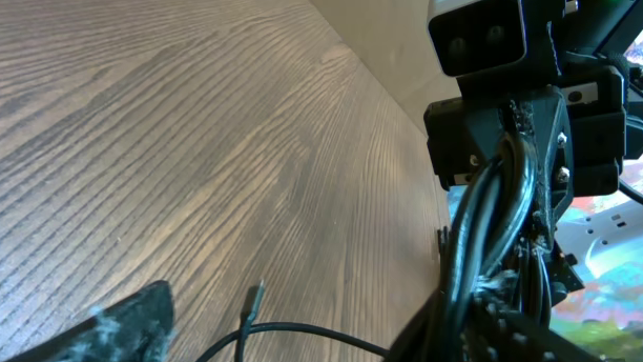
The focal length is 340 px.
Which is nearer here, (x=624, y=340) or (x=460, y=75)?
(x=460, y=75)

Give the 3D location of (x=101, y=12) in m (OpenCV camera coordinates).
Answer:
(-0.200, -0.153, 0.307)

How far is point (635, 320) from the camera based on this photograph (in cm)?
115.8

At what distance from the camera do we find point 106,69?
27.8 centimetres

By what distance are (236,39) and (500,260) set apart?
0.460 meters

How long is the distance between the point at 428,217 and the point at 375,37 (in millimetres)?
484

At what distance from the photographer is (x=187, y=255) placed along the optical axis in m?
0.242

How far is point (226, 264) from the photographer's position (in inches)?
10.34

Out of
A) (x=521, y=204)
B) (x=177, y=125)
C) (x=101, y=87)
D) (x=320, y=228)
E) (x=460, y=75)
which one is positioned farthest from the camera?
(x=320, y=228)

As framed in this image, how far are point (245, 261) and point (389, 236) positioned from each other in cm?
26.0

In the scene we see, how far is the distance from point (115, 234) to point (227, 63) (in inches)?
10.56

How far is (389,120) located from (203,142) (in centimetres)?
55.1

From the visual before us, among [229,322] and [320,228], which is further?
[320,228]

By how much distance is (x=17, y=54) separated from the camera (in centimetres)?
23.0

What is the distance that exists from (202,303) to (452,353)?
190mm

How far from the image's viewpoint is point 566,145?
17.5 centimetres

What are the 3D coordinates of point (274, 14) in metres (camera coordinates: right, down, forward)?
(-0.085, -0.303, 0.618)

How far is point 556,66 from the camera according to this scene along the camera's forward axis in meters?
0.182

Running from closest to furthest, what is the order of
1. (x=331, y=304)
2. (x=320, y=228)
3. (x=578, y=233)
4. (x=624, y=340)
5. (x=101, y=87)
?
(x=101, y=87) → (x=331, y=304) → (x=320, y=228) → (x=578, y=233) → (x=624, y=340)

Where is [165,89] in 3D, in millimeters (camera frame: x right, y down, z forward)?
(-144, -84, 314)

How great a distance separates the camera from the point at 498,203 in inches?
4.17

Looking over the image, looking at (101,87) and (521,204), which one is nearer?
(521,204)

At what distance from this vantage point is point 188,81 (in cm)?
34.4
